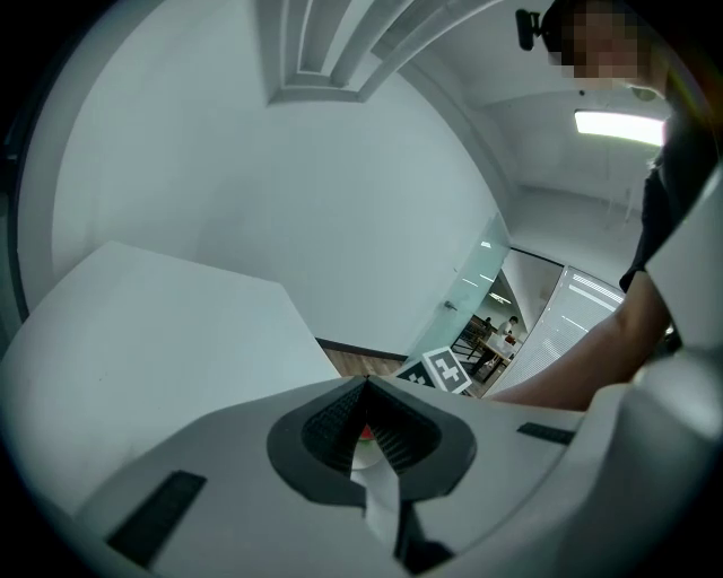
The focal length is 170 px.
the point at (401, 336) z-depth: 206.2cm
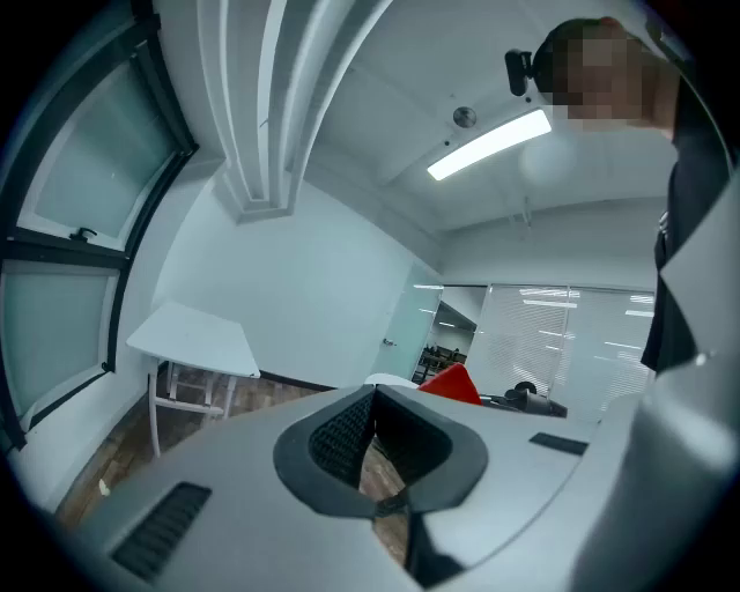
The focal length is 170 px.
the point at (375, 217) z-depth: 267.6cm
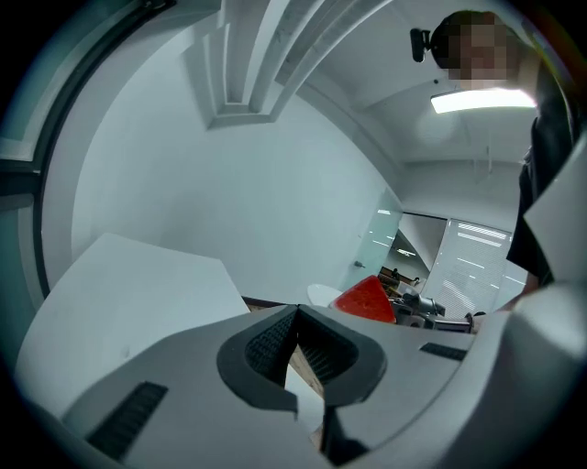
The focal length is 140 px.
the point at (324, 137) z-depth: 147.1cm
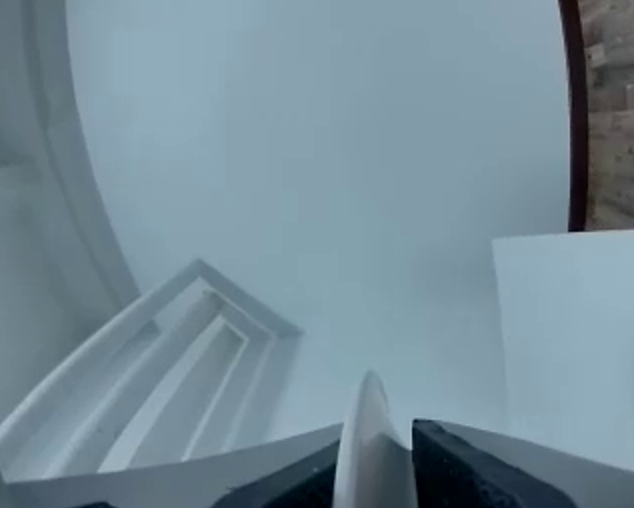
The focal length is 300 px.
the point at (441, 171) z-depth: 125.5cm
